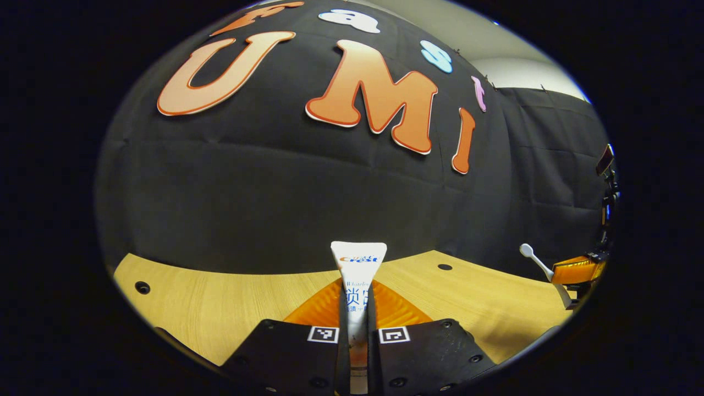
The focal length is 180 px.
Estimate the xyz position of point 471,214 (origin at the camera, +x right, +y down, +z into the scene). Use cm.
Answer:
(61.4, 7.2, 75.2)

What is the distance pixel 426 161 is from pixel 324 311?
51.9 cm

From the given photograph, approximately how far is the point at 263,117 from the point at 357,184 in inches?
10.42

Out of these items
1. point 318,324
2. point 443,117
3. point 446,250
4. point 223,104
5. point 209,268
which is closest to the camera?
point 318,324

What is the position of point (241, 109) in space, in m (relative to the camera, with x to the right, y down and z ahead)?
(-0.211, -0.201, 0.242)

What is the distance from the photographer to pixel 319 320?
0.231ft

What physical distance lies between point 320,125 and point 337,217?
0.233 metres

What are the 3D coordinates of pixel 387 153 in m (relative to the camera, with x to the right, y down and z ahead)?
(0.088, -0.138, 0.417)

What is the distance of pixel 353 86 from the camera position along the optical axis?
325 mm

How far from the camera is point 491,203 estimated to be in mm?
826

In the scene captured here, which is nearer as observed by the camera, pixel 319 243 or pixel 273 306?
pixel 273 306

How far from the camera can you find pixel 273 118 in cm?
27.8

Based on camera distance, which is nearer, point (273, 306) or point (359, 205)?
point (273, 306)

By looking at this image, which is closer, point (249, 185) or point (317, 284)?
point (249, 185)

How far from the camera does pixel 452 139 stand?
1.752 feet

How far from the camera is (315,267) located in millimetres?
409

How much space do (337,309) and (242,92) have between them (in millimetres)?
404

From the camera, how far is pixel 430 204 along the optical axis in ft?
1.806

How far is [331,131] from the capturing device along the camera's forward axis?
0.339m

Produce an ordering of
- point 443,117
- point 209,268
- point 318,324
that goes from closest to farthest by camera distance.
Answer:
point 318,324, point 209,268, point 443,117

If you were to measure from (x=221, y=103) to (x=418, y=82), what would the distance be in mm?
542

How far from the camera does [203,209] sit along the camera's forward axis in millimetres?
256

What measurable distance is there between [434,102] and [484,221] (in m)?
0.816
